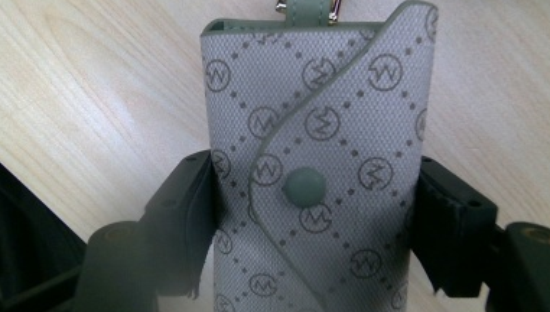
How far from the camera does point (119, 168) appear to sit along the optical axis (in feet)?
0.452

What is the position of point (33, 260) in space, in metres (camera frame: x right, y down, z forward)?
(-0.162, 0.070, 0.210)

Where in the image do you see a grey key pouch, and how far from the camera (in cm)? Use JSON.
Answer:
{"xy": [318, 189], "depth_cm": 7.7}

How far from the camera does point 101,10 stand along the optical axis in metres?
0.120

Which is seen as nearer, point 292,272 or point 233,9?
point 292,272

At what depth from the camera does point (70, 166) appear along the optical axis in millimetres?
141

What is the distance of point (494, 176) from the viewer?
0.117 m

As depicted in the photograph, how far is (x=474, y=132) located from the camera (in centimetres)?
11.3

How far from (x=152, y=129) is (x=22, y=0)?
0.071 metres

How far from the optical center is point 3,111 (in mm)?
138

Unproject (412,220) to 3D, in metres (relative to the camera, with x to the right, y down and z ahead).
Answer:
(0.037, 0.017, 0.084)

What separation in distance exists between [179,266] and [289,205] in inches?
1.17

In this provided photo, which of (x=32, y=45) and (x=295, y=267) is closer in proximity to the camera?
(x=295, y=267)

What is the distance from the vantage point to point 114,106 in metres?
0.130

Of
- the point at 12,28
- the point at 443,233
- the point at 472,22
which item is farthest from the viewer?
the point at 12,28

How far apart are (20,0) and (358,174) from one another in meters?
0.146

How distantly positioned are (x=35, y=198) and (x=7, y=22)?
12.4 cm

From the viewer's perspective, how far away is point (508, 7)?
10.1 cm
